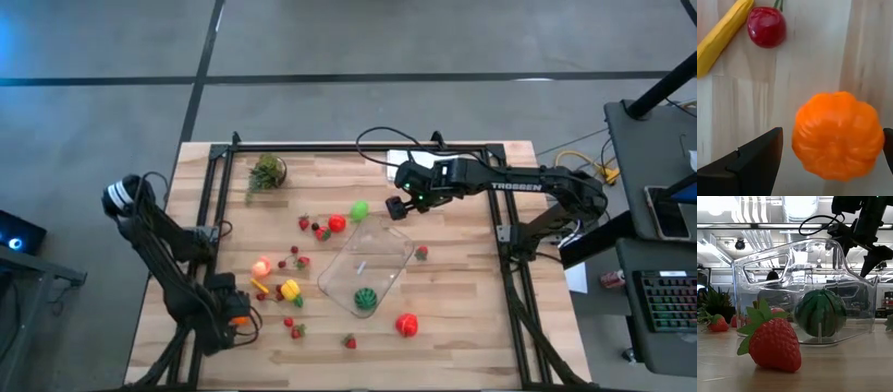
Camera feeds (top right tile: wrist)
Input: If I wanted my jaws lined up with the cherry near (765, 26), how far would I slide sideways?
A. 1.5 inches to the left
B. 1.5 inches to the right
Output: A
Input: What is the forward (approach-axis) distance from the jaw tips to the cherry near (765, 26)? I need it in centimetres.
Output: 1.0 centimetres
